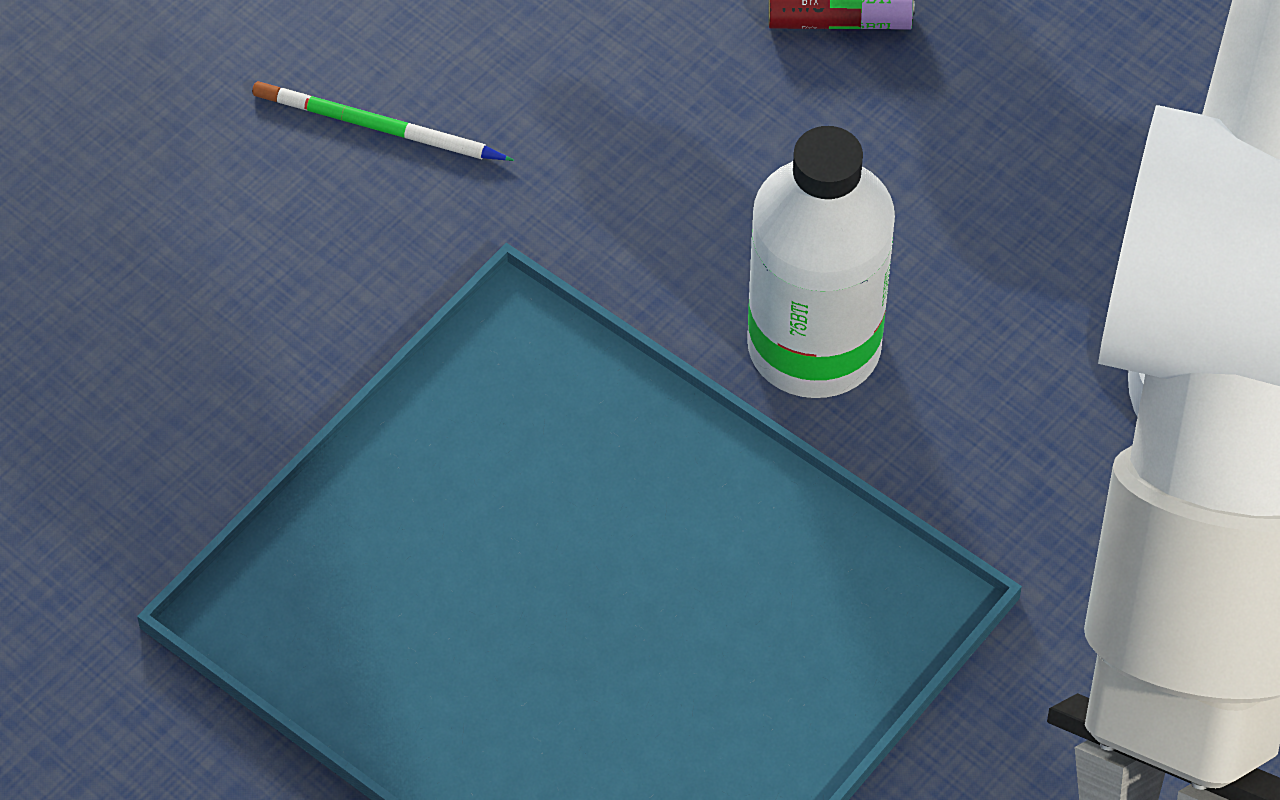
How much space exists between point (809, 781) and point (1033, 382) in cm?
23.3

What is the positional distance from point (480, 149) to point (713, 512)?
22.7cm

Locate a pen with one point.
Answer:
(376,122)

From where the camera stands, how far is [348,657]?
1666 millimetres

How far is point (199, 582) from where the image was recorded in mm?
1686

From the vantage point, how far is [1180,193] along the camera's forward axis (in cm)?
111.9

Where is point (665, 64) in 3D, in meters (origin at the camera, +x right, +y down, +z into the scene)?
(0.012, -0.164, 1.844)

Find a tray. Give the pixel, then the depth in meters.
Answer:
(574, 578), 1.687 meters

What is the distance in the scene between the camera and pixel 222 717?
165.4 centimetres

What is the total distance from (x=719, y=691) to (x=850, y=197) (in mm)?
224

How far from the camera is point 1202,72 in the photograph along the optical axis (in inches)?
72.50

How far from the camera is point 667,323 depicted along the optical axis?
5.786ft

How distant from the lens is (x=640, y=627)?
167.4 cm

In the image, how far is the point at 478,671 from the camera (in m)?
1.662

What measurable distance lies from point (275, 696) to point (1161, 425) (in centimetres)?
60.5

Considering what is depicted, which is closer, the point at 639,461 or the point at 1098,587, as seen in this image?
the point at 1098,587

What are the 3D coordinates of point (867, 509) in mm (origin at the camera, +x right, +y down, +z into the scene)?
(103, 49, 1706)

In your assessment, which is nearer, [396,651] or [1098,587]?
[1098,587]
